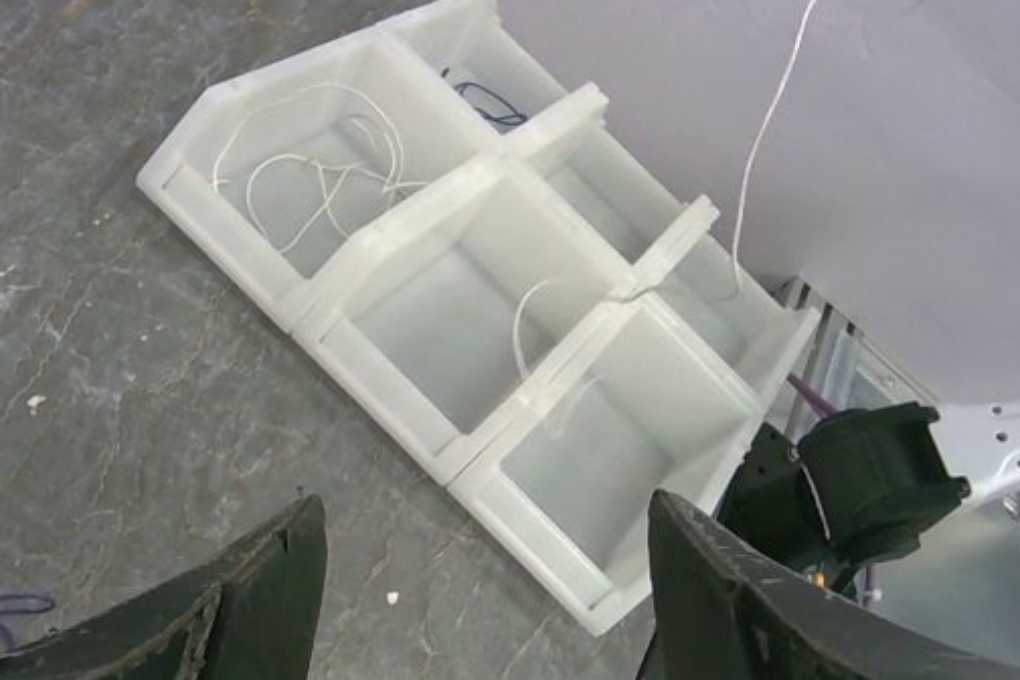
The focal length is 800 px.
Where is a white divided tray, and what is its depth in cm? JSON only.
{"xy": [436, 213], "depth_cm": 46.1}
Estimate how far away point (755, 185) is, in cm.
72.8
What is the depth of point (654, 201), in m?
0.651
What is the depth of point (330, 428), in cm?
45.5
